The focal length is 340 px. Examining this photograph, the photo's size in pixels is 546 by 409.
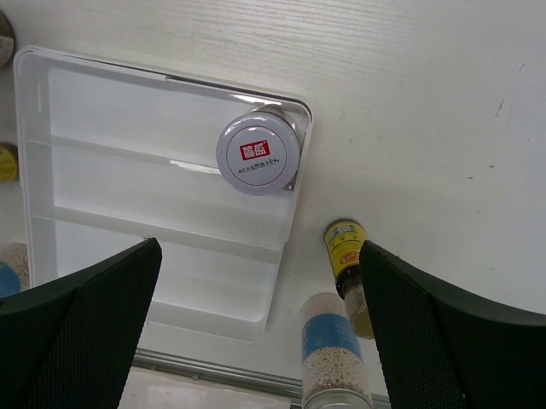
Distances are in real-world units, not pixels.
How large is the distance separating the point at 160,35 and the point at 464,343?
0.346m

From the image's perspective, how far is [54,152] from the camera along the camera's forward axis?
0.353 meters

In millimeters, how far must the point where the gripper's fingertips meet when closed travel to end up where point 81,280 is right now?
73

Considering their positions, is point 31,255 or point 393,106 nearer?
point 393,106

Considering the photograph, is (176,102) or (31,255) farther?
(31,255)

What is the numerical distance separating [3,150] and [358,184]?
0.371m

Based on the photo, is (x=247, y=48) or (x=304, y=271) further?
(x=304, y=271)

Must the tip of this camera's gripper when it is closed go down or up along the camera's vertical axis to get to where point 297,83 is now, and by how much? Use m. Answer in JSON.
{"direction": "up", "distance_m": 0.138}

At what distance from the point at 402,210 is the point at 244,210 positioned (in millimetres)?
167

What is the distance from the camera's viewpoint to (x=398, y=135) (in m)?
0.327

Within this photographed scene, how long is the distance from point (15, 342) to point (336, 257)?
0.826 feet

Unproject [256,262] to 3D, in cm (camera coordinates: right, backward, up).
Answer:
(-1.9, -38.1, -6.0)

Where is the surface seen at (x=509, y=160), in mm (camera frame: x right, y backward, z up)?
(234, -326, 48)

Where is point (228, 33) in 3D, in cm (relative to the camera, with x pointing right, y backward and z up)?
(-4.2, -31.0, 16.4)

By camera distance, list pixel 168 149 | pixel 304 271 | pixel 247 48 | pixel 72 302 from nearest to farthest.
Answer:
1. pixel 72 302
2. pixel 247 48
3. pixel 168 149
4. pixel 304 271

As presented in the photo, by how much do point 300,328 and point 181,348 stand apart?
16.0 centimetres

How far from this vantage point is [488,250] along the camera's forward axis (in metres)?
0.357

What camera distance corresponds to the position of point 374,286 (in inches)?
5.01

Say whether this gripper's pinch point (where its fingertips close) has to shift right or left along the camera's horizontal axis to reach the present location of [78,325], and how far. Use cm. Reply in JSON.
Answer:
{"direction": "left", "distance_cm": 4.5}

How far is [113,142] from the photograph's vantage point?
0.345 m

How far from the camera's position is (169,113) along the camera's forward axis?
0.332 metres

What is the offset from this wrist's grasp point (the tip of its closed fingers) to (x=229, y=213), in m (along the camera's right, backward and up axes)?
(-0.042, -0.213, 0.012)

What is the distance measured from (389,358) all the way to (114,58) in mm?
350

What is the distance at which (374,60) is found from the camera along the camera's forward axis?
308mm

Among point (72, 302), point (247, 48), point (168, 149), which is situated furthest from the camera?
point (168, 149)

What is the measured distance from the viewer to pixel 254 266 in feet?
1.255

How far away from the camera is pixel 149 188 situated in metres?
0.360
